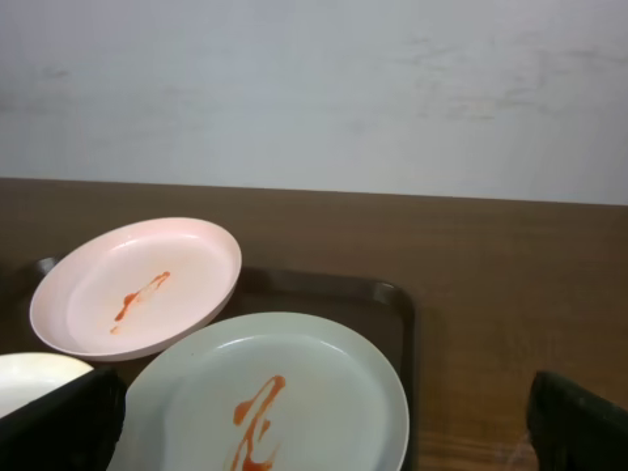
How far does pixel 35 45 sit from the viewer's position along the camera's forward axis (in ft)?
2.069

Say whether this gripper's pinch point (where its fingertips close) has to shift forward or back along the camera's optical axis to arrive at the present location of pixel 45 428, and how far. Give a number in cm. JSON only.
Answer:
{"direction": "back", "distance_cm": 2.4}

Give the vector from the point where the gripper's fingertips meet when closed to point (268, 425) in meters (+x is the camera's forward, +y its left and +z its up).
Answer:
(0.188, 0.032, -0.092)

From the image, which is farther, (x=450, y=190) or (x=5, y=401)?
(x=450, y=190)

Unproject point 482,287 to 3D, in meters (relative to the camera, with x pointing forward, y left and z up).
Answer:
(0.414, -0.166, -0.051)

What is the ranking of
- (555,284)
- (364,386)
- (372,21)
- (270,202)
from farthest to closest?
1. (270,202)
2. (372,21)
3. (555,284)
4. (364,386)

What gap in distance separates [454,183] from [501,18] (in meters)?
0.212

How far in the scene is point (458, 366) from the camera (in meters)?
0.325

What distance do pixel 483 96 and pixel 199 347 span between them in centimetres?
45.0

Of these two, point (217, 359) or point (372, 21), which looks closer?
point (217, 359)

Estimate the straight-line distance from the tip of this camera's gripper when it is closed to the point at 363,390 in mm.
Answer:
218

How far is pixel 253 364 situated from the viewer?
0.326 m

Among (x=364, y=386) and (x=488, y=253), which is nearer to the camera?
(x=364, y=386)

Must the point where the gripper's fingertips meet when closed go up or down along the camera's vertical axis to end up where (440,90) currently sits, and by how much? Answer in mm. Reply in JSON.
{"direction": "up", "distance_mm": 220}

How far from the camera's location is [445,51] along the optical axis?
518 mm

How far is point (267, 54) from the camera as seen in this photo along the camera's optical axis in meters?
0.565

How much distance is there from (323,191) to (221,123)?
0.181 metres

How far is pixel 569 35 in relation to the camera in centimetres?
48.1

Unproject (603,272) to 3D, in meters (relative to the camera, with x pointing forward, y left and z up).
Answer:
(0.427, -0.299, -0.038)

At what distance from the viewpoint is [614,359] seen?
1.062ft

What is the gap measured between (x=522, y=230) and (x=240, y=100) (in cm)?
41.5

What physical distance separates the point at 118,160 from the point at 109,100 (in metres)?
0.097

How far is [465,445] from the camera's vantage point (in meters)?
0.266

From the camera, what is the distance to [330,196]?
62.5 centimetres

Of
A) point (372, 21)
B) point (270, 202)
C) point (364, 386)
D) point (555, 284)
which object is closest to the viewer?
point (364, 386)

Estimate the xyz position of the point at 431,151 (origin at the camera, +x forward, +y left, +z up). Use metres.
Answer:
(0.581, -0.162, 0.116)

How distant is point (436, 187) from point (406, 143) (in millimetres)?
79
